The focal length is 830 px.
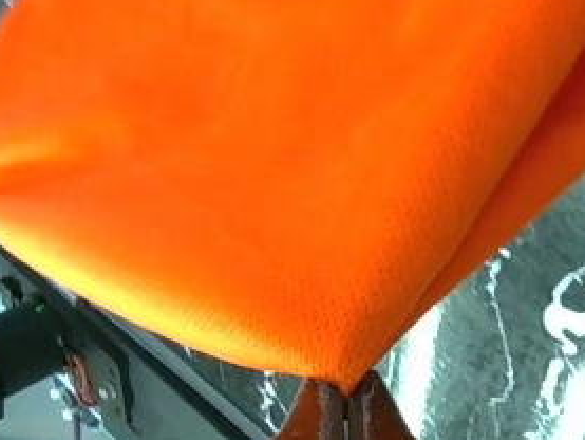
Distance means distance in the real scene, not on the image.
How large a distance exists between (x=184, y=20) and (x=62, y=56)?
46 millimetres

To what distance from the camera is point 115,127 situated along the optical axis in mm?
256

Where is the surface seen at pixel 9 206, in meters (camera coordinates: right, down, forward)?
(-0.088, -0.004, 0.265)

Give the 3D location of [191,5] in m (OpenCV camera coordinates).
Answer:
(-0.032, -0.068, 0.270)

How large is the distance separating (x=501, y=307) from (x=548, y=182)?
0.14 meters

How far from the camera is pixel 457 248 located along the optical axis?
0.16 meters

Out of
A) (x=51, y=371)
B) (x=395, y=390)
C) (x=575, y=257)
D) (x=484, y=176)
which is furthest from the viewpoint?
(x=51, y=371)

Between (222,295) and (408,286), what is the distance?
40 mm

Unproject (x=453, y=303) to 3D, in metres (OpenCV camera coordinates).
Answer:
(0.064, 0.033, 0.324)

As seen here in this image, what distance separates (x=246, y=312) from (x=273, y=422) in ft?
1.08

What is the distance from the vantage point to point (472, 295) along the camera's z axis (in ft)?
1.03

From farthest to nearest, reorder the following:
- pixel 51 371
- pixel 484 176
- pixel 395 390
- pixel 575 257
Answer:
pixel 51 371
pixel 395 390
pixel 575 257
pixel 484 176

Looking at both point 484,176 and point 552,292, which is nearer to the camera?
point 484,176

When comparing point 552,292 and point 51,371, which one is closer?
point 552,292

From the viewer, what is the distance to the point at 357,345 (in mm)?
141

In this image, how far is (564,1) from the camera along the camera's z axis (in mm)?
171

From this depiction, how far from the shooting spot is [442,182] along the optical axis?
0.502 feet

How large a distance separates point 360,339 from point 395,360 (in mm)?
230

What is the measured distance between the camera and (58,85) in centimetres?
27.8

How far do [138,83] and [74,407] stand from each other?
20.72 inches

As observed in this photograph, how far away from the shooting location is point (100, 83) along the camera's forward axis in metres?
0.27

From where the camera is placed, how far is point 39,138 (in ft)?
0.88

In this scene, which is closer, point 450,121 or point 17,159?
point 450,121
